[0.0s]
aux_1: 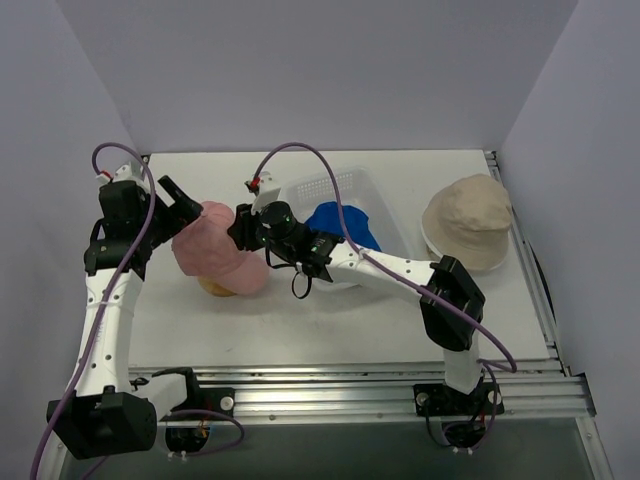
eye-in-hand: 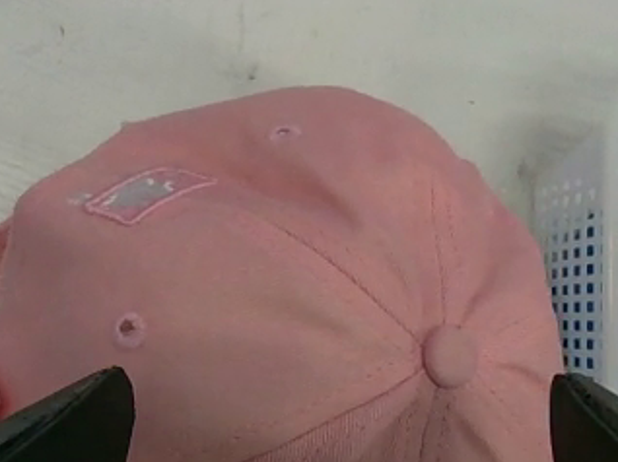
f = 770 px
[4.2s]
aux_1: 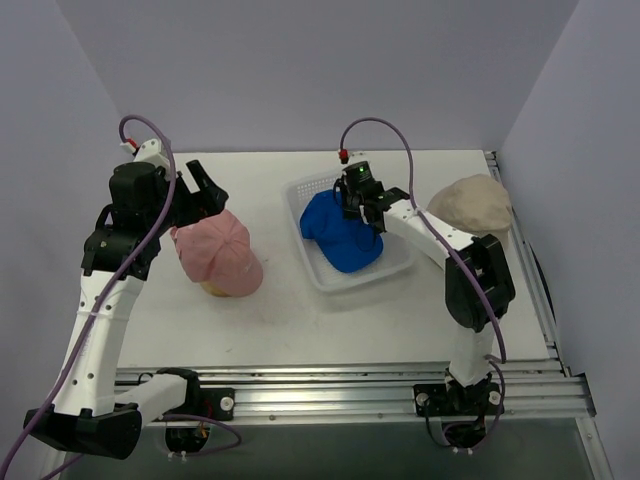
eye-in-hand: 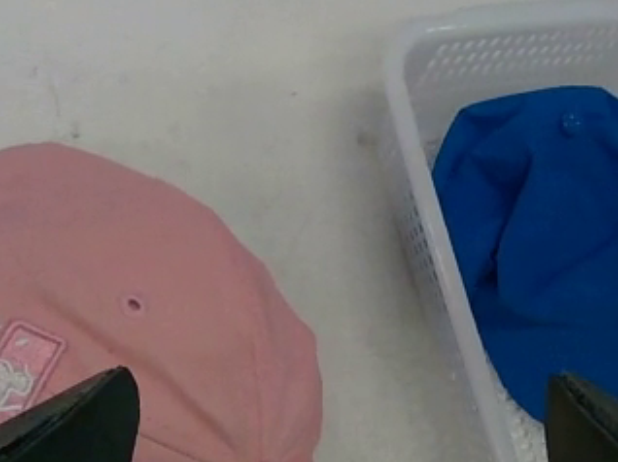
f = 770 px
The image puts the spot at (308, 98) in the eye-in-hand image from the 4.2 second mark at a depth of 0.537m.
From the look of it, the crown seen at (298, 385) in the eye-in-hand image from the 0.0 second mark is 0.159m from the camera.
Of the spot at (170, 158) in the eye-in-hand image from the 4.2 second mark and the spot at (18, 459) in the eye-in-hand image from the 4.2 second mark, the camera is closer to the spot at (18, 459) in the eye-in-hand image from the 4.2 second mark.
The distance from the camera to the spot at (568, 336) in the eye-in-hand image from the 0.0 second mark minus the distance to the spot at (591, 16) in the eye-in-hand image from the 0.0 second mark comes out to -0.111m.
